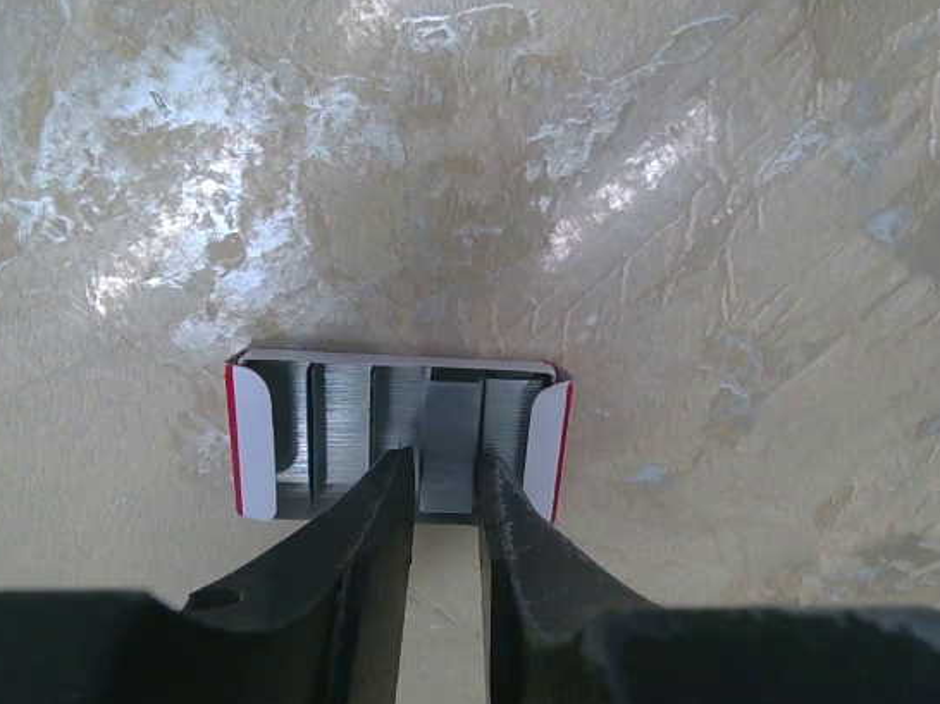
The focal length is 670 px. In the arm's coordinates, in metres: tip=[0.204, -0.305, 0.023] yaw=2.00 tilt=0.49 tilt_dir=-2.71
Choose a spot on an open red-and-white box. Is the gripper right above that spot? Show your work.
Open red-and-white box: pixel (291, 439)
Where the gripper would land: (446, 461)
Offset right in the image ≈ -0.034 m
Offset up in the image ≈ 0.007 m
Image right, in the arm's axes = (cos(yaw), sin(yaw)) = (cos(2.00), sin(2.00)) = (-0.416, 0.909)
Image up, in the arm's axes = (-sin(yaw), cos(yaw)) = (-0.909, -0.416)
Move = offset right · image right + offset up · image up = -0.034 · (-0.416, 0.909) + 0.007 · (-0.909, -0.416) = (0.008, -0.034) m
New position = tip + move = (0.204, -0.305) + (0.008, -0.034) = (0.212, -0.339) m
Distance to move = √(0.008² + (-0.034)²) = 0.035 m
Lined up (within 0.02 m)? 0.035 ≥ 0.02, so no
